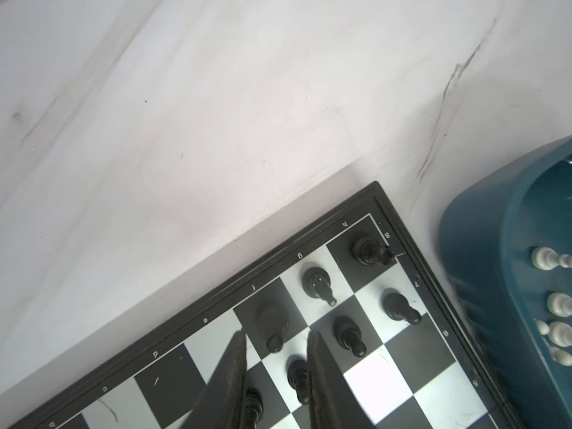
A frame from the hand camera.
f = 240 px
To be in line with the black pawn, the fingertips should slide 0.013 meters to the right.
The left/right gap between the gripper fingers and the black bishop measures 0.002 meters to the left.
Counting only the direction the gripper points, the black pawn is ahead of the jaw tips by 0.024 meters.
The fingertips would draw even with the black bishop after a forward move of 0.039 meters.
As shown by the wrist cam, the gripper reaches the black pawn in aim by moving down.
